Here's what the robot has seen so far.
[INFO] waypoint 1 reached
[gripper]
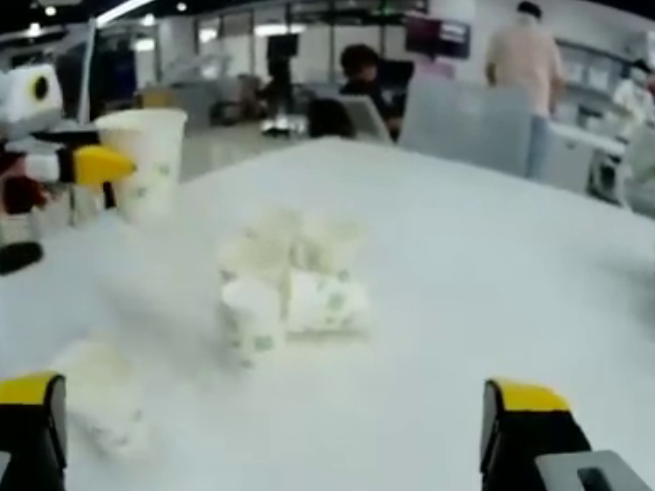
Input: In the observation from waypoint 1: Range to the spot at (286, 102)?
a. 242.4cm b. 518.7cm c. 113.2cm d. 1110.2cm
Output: b.
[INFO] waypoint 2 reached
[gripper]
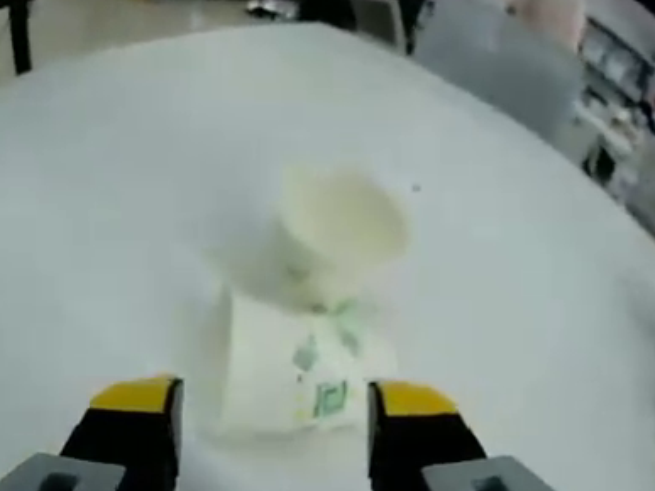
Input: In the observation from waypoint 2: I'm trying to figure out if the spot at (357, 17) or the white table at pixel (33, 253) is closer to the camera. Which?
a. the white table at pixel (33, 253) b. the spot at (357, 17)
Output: a.
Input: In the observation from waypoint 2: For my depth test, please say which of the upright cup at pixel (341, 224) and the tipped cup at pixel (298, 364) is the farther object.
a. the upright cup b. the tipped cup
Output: a.
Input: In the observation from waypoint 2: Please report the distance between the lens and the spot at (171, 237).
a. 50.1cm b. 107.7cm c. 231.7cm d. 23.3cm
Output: d.
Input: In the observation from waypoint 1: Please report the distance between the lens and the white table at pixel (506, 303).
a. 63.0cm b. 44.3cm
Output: b.
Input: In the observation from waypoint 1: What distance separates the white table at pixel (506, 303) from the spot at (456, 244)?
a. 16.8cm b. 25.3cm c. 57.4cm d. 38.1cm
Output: a.
